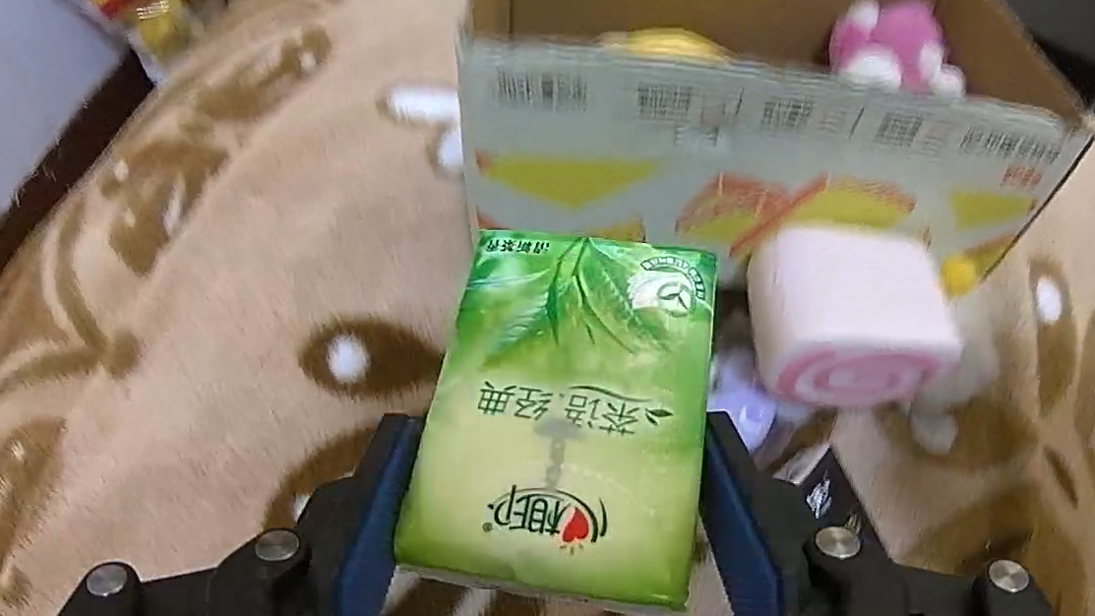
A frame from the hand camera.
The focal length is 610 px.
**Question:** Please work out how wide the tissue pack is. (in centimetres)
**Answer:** About 5.0 cm, judging by the image.

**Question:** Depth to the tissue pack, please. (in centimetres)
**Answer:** I'd estimate 10.5 cm.

